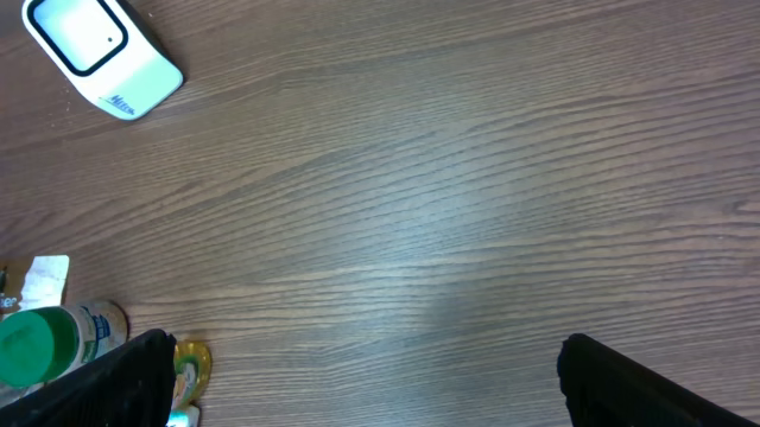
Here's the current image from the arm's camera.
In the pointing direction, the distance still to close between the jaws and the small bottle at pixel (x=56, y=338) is 186 millimeters.
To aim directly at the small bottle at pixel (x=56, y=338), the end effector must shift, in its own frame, down.
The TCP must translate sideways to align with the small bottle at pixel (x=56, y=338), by 285 millimeters left.
